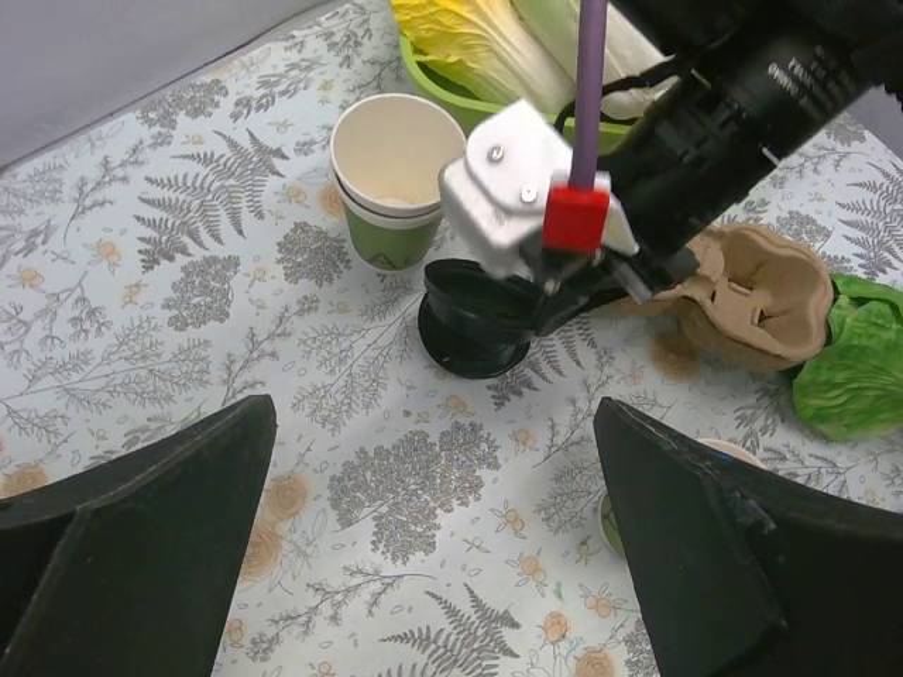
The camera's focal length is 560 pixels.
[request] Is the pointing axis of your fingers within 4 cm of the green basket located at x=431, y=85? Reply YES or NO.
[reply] NO
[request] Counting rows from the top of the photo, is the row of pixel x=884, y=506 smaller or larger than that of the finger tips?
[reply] Larger
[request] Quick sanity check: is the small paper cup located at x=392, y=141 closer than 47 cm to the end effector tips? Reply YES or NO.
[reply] YES
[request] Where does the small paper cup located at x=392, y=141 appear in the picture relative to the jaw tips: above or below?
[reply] Above
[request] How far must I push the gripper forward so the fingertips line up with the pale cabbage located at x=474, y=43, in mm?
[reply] About 395 mm
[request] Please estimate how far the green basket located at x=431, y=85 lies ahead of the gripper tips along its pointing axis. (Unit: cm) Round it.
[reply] About 35 cm
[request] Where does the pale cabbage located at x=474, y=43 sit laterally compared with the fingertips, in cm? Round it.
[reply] Right: 3 cm
